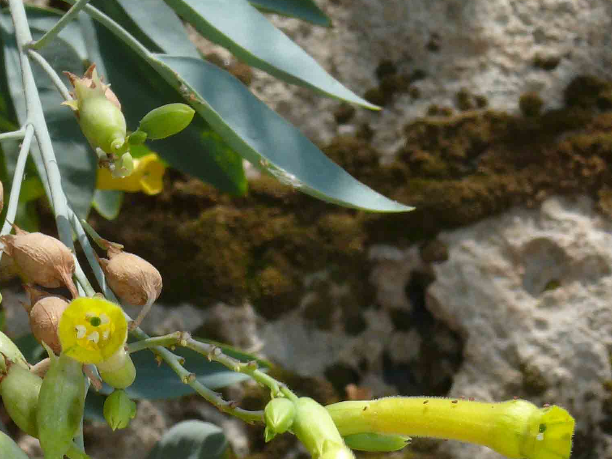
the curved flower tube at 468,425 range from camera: 9 inches
